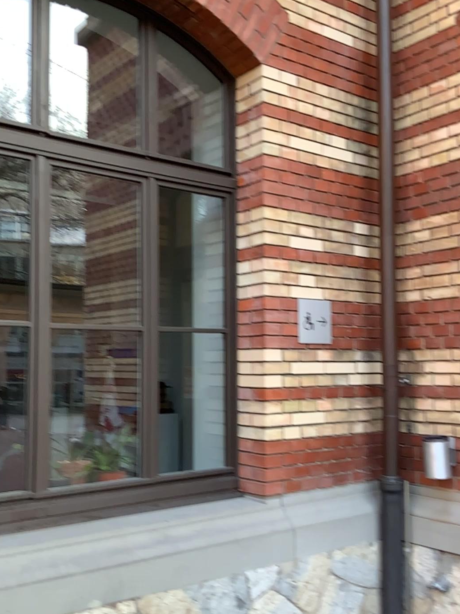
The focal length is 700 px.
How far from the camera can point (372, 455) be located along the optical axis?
4.19 meters

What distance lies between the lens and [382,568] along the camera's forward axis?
399 cm

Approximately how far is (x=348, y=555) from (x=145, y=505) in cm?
124

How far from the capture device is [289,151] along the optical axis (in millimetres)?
3984

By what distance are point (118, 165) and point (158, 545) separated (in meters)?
1.87

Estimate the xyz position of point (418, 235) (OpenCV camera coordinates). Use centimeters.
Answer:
(111, -42, 411)

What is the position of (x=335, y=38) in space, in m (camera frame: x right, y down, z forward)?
(0.63, -1.60, 4.22)

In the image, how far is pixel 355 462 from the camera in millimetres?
4138

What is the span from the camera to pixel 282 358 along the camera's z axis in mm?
3853

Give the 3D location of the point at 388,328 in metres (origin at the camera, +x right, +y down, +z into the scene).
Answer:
(0.96, 0.13, 4.22)

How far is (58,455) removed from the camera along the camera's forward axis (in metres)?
3.52

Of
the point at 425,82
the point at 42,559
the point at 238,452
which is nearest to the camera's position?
the point at 42,559

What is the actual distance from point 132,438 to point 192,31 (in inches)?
86.0

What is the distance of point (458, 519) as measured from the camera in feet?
12.2

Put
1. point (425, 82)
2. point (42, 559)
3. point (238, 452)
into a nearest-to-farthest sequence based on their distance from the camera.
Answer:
point (42, 559)
point (238, 452)
point (425, 82)

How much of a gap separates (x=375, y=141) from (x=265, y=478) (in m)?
2.14

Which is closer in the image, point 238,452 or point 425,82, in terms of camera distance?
point 238,452

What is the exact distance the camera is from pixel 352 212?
427cm

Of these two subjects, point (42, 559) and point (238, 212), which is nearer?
point (42, 559)

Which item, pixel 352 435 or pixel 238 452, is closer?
pixel 238 452

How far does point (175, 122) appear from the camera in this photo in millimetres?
4276

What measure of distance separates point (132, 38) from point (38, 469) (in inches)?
94.3

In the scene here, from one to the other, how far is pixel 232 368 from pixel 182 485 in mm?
680
